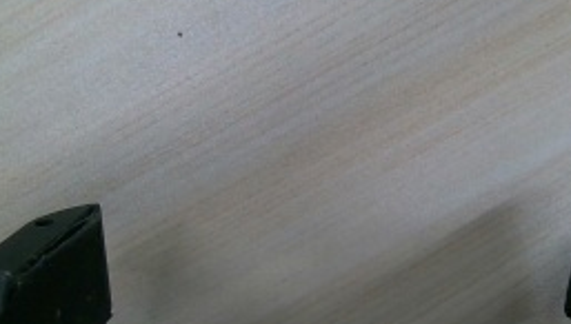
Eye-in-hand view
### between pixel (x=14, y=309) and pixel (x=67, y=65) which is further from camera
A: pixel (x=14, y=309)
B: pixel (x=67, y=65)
B

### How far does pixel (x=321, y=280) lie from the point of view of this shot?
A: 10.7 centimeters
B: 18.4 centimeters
A

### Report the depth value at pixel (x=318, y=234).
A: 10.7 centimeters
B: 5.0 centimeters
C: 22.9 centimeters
A

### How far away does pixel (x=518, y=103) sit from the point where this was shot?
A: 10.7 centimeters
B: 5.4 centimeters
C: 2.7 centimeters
A

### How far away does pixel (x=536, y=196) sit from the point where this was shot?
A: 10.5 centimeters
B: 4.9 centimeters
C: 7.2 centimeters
A

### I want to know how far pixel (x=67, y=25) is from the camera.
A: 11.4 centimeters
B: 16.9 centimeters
A

